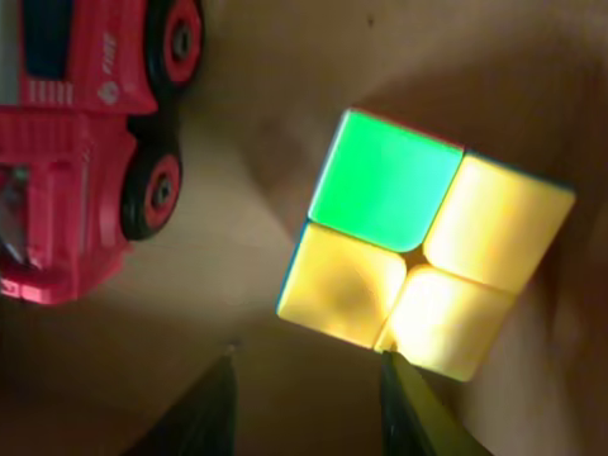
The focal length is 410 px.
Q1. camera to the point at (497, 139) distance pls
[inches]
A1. 5.0 inches

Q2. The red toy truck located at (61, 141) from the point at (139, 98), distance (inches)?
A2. 0.9 inches

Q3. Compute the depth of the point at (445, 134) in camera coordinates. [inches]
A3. 5.1 inches

